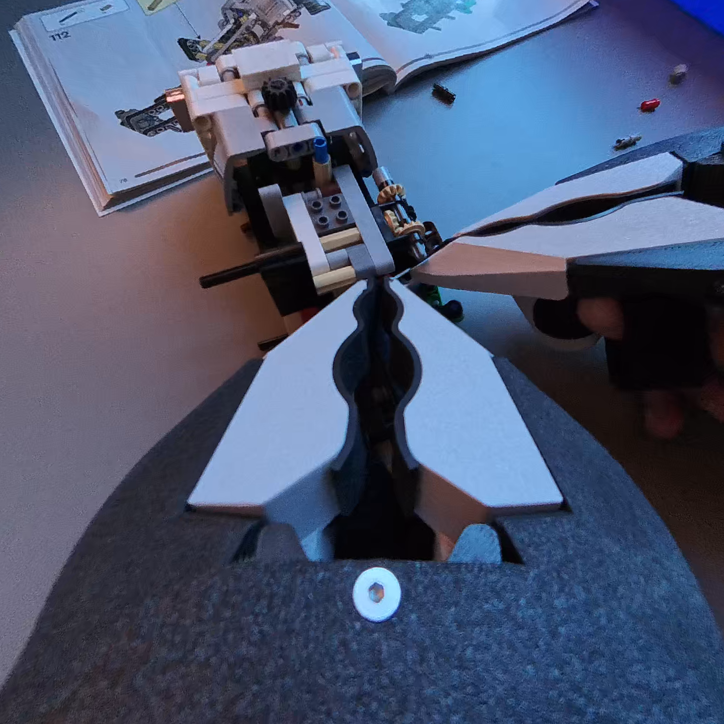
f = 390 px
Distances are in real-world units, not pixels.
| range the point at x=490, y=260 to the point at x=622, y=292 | 42 mm |
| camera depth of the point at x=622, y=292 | 107 mm |
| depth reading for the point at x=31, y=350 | 185 mm |
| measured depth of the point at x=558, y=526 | 63 mm |
